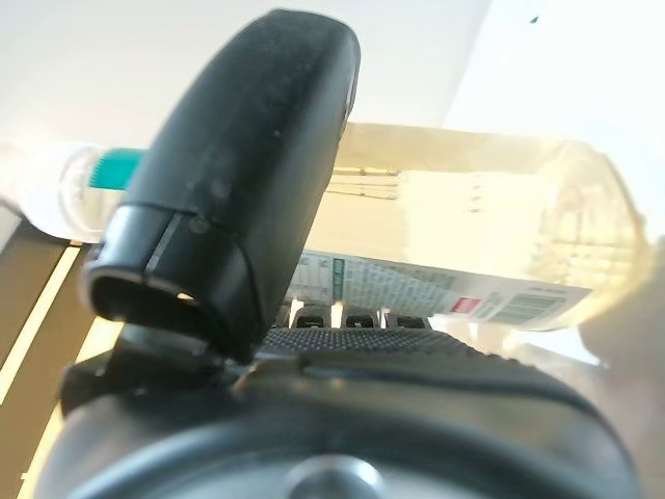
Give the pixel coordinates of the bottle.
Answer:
(498, 239)

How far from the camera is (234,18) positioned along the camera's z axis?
0.26m
